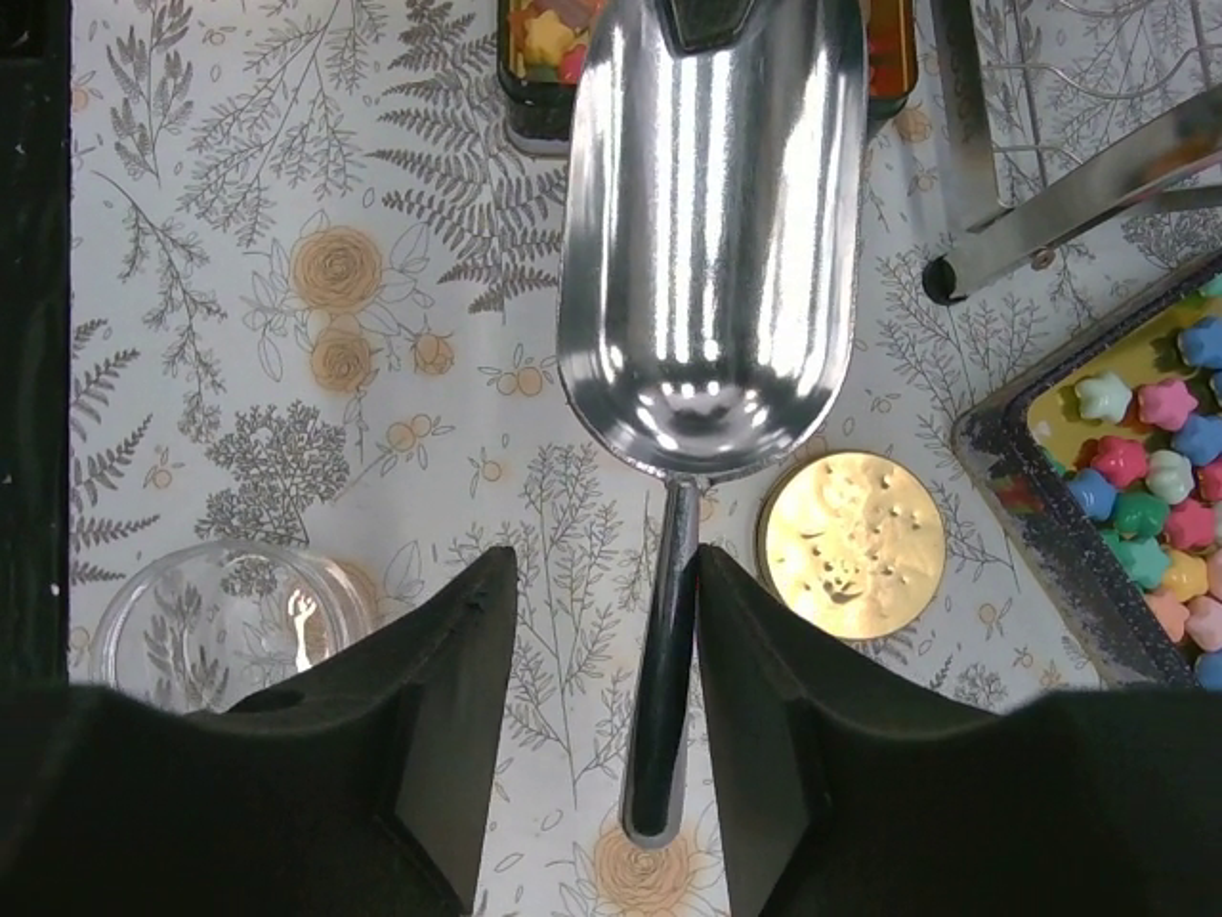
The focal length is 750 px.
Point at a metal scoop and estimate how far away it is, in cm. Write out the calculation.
Position in the image: (711, 218)
Edges: (574, 410), (816, 427)
Span in the image = √((816 - 574)² + (427 - 410)²) = 243 px
Physical span ≈ 4.6 cm
Depth = focal length × physical span / span in the image = 750 × 4.6 / 243 = 14.2 cm
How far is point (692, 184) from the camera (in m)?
0.146
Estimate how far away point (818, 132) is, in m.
0.145
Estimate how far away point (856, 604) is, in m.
0.322
